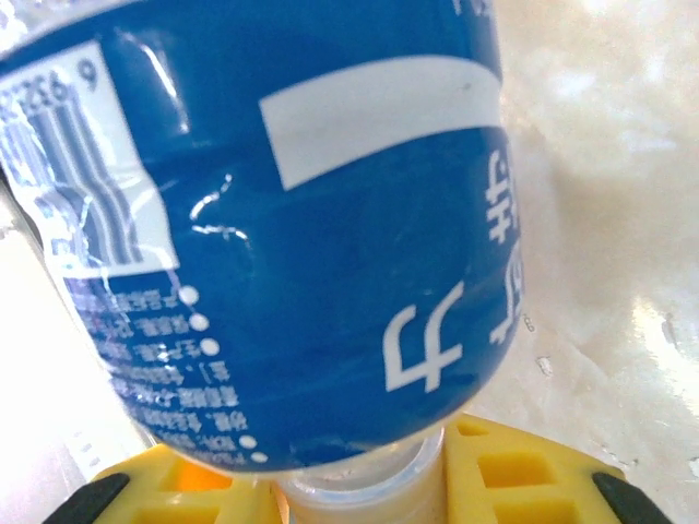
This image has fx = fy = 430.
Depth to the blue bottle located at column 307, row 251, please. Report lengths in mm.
46 mm.
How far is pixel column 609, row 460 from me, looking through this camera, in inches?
5.9 in.
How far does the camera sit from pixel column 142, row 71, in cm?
4.2 cm.
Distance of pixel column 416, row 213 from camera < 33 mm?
No.
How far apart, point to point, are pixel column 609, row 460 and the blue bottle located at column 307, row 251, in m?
0.158 m.
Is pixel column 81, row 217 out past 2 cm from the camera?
Yes.
